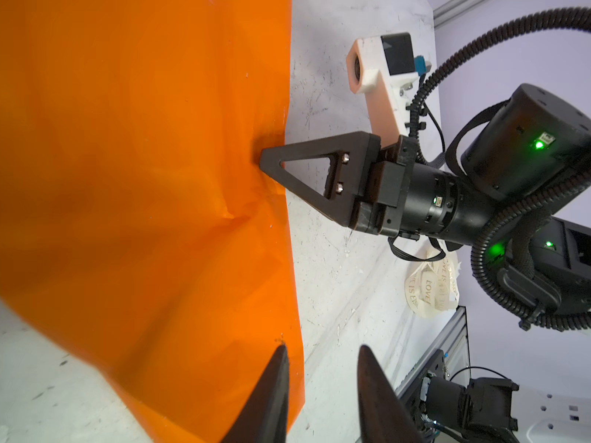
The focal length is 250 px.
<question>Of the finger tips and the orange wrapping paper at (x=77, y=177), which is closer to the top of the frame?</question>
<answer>the orange wrapping paper at (x=77, y=177)</answer>
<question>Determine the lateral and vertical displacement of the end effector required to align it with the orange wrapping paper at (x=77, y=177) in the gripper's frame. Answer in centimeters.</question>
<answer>11.8 cm to the left, 5.0 cm up</answer>
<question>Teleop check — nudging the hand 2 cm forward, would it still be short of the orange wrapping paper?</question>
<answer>yes</answer>
